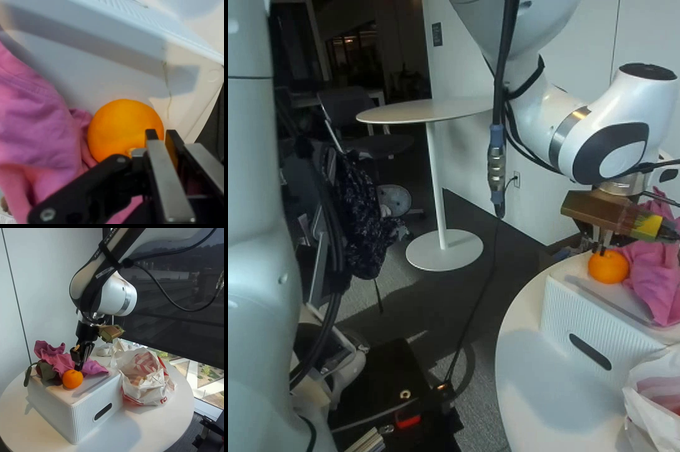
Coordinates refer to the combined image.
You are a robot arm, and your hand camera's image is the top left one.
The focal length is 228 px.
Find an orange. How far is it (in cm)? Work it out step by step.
Position in the image: (119, 124)
Opposite edges: (88, 146), (155, 111)
Span in pixels = sqrt((155 - 88)^2 + (146 - 111)^2) = 76 px
Physical span: about 8.0 cm
Distance from the camera = focal length * physical span / span in pixels = 228 * 8.0 / 76 = 24.0 cm
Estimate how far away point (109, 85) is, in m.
0.228
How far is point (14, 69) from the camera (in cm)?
18.0
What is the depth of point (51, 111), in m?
0.195
